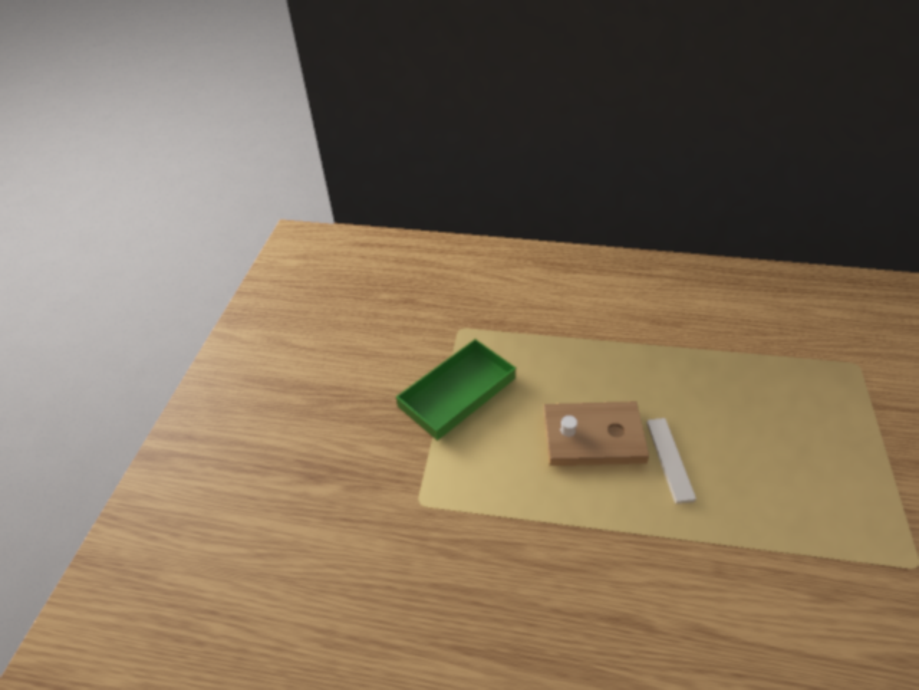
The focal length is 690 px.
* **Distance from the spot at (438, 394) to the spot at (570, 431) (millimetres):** 153
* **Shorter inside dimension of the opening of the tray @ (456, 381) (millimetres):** 61
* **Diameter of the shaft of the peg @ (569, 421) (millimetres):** 15
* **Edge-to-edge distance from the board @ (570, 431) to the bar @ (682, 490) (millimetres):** 8
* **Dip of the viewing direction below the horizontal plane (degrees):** 46
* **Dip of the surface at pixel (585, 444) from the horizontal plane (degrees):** 0
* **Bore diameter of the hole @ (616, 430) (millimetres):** 18
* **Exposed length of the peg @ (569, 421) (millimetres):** 15
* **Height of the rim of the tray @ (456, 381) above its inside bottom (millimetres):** 17
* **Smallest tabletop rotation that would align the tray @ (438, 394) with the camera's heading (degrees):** 49
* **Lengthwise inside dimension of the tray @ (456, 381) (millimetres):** 116
